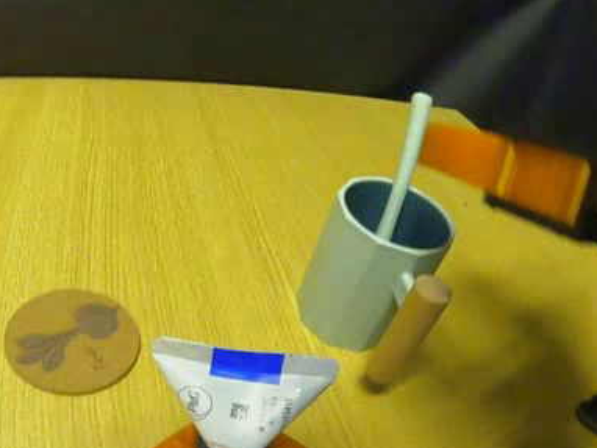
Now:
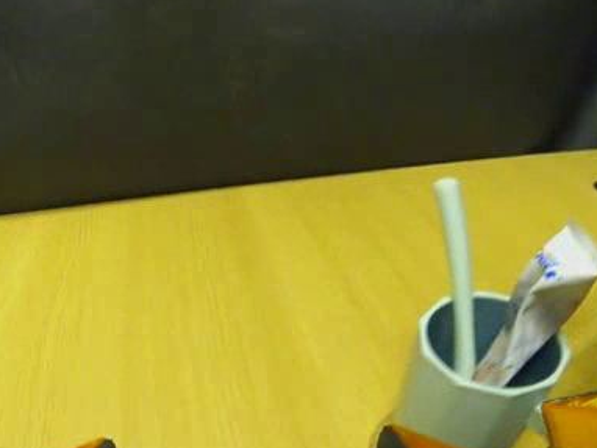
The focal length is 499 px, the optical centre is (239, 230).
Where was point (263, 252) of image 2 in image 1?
[17, 137]
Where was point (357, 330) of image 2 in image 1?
[50, 212]
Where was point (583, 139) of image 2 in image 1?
[436, 95]
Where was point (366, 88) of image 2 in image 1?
[182, 1]
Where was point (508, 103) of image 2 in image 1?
[346, 41]
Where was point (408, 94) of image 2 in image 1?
[228, 13]
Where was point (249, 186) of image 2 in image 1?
[48, 81]
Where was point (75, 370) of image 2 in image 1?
out of view
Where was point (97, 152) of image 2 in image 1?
out of view
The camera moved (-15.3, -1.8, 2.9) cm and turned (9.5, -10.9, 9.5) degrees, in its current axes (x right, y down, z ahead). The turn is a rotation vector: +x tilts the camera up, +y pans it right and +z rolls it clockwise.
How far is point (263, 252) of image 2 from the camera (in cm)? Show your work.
In image 1: (17, 137)
Lens distortion: too large to triangulate
Depth by eye ≈ 44.7 cm
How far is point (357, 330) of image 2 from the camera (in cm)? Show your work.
In image 1: (50, 212)
Lens distortion: too large to triangulate
Depth by eye ≈ 34.6 cm
